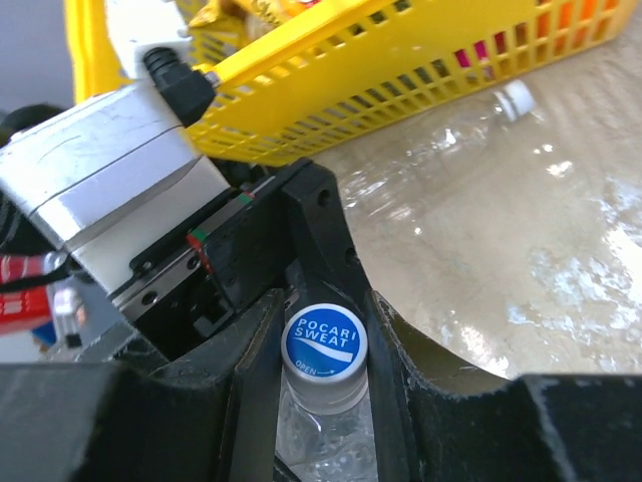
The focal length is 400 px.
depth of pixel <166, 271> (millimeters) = 146
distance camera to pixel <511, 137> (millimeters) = 378
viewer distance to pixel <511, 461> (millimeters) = 39
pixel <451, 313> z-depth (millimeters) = 399
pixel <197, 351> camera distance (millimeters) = 87
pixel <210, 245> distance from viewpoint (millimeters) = 146
